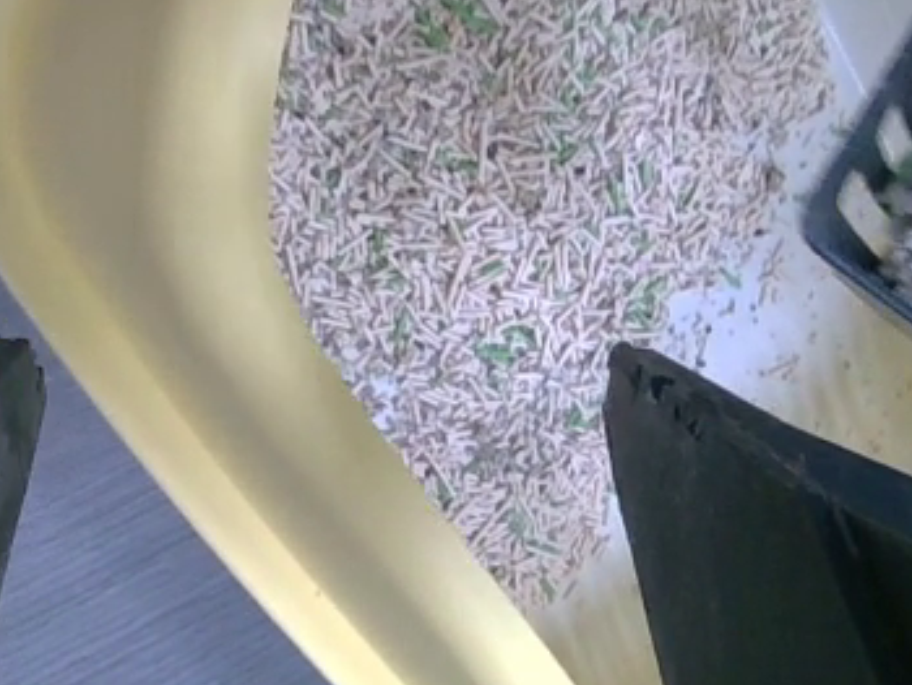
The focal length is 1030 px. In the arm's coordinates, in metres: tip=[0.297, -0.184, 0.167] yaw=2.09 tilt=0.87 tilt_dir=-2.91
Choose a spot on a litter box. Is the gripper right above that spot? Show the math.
Litter box: at (118, 27)
Spot straight below the gripper: (308, 358)
Offset right in the picture ≈ -0.027 m
Offset up in the picture ≈ 0.050 m
Picture right, in the arm's axes = (cos(yaw), sin(yaw)) = (cos(2.09), sin(2.09)) = (-0.496, 0.868)
Picture up, in the arm's axes = (-sin(yaw), cos(yaw)) = (-0.868, -0.496)
Move = offset right * picture right + offset up * picture up = -0.027 * (-0.496, 0.868) + 0.050 * (-0.868, -0.496) = (-0.030, -0.048) m
Goal = tip + move = (0.297, -0.184) + (-0.030, -0.048) = (0.267, -0.232) m
Distance to move = sqrt((-0.030)^2 + (-0.048)^2) = 0.057 m
Lined up (within 0.02 m)? 0.057 >= 0.02, so no
